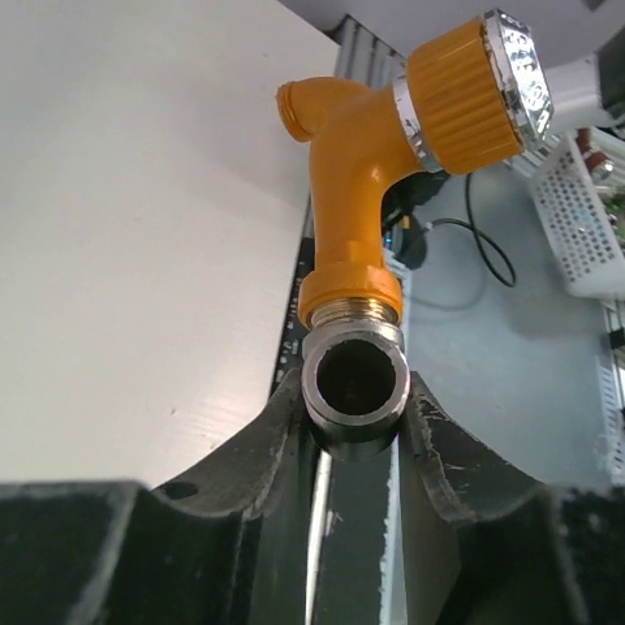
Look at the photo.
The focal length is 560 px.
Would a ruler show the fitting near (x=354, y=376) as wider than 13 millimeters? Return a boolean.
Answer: true
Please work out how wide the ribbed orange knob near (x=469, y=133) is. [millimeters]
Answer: approx. 22 millimeters
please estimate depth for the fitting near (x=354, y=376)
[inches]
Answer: approx. 5.1 inches
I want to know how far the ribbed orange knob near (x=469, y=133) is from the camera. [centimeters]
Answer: approx. 14.9 centimeters
